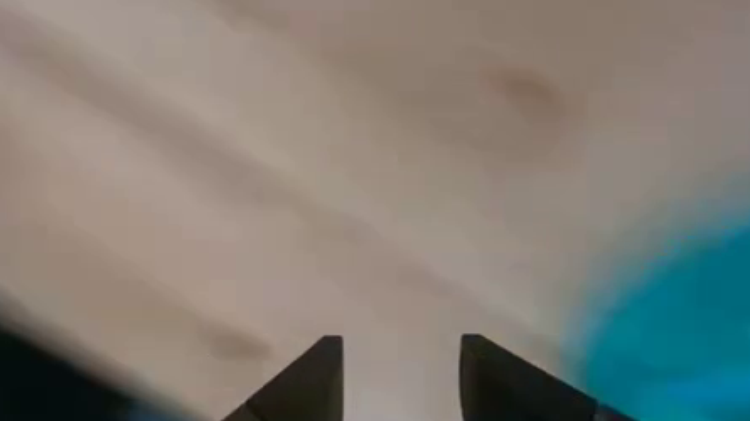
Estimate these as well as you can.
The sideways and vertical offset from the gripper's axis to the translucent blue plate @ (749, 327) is 12.8 centimetres right and 3.0 centimetres down.
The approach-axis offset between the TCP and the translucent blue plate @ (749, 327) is 7.1 centimetres.
